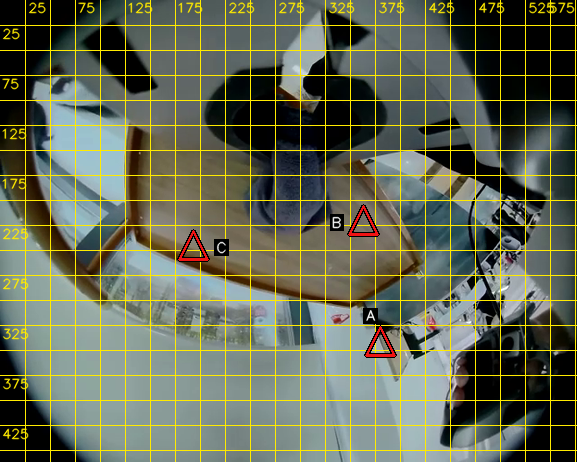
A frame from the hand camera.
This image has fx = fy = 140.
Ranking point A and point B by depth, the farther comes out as point A.
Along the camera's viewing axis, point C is 20 cm out.
